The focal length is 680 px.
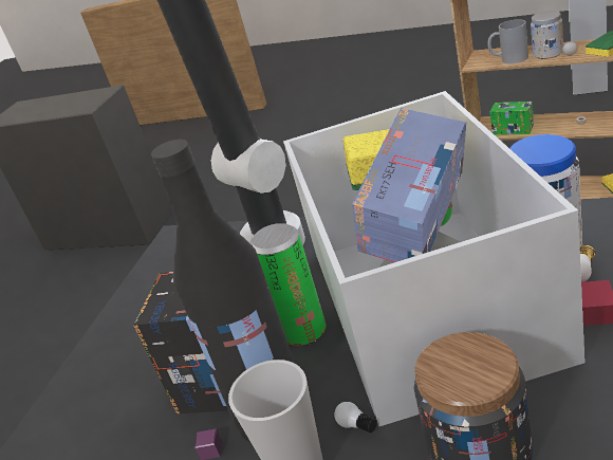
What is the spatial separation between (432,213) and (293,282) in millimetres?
175

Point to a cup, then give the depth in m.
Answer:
(284,430), 0.544 m

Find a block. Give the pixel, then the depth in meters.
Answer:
(598, 302), 0.672 meters

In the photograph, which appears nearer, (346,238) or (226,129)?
(226,129)

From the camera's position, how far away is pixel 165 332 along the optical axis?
64.9 cm

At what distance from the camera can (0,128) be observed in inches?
99.85

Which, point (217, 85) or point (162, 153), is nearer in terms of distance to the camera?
point (162, 153)

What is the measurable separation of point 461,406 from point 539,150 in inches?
13.01

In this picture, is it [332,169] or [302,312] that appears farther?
[332,169]

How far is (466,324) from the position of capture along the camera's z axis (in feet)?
1.95

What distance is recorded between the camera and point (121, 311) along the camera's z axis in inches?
35.34

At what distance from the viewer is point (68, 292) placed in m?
2.54

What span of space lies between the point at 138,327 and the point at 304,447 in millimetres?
199

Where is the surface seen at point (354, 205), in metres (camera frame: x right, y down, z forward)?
(0.042, -0.021, 0.599)

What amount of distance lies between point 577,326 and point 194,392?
1.215 ft

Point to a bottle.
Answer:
[218,278]

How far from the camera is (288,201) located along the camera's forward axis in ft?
8.90

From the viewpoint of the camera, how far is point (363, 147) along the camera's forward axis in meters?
0.75

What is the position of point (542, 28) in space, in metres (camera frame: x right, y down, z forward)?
(0.681, -0.583, 1.992)

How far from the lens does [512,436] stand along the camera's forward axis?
528 mm

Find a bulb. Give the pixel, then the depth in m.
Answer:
(353, 418), 0.631 m
